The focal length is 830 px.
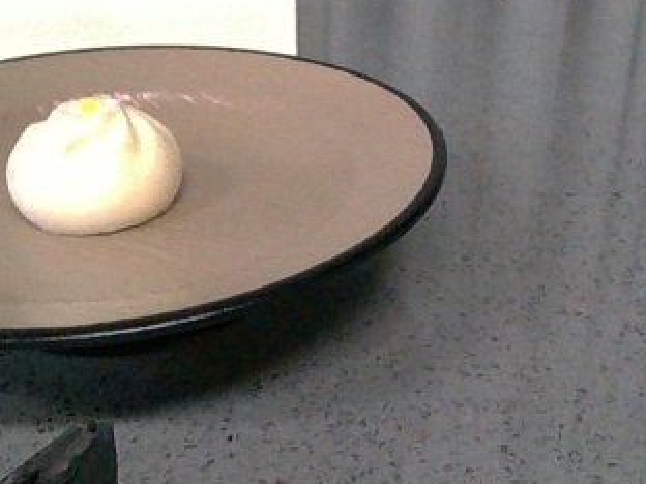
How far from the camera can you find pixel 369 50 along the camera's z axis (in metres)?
0.540

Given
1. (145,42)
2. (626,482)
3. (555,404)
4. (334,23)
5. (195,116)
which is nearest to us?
(626,482)

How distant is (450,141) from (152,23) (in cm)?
27.8

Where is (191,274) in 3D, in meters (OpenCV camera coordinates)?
(-0.040, 0.010, 0.258)

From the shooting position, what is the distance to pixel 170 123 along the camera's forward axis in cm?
35.0

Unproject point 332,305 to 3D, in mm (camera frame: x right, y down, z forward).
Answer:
(3, 22, 282)

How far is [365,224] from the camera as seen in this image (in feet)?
0.779

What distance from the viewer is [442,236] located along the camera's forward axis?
1.055ft

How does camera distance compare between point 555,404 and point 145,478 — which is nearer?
point 145,478

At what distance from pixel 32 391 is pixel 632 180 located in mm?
266

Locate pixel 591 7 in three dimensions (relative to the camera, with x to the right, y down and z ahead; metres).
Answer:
(0.210, -0.183, 0.636)

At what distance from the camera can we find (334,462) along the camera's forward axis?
8.52 inches

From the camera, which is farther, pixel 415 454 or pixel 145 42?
pixel 145 42

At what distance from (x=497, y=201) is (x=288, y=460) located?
0.566ft

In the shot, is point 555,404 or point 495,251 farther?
point 495,251

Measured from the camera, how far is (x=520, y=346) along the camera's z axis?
0.259m

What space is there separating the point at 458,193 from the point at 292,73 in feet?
0.288

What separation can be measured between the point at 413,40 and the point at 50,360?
381 mm

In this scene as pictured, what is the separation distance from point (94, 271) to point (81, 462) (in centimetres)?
18.0

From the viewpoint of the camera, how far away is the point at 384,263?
0.305m

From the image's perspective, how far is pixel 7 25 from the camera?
58.7 cm

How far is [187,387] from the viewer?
0.802 feet

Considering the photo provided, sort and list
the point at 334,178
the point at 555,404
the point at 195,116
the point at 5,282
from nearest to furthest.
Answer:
1. the point at 555,404
2. the point at 5,282
3. the point at 334,178
4. the point at 195,116
